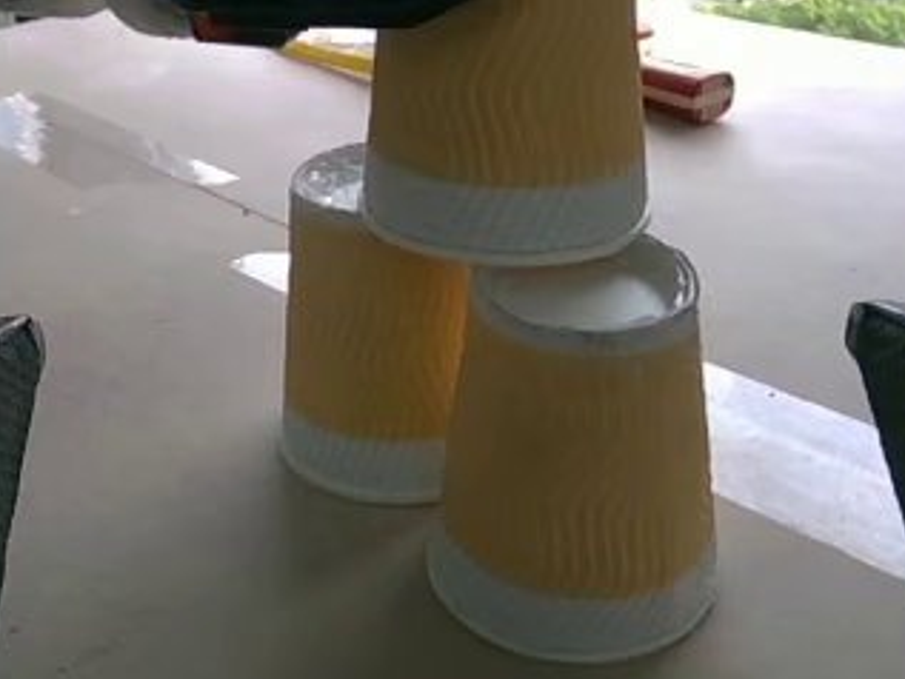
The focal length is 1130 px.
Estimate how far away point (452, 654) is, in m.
0.267
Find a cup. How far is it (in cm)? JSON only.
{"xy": [572, 543], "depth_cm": 25.7}
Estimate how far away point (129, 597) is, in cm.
29.5
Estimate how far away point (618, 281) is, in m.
0.264
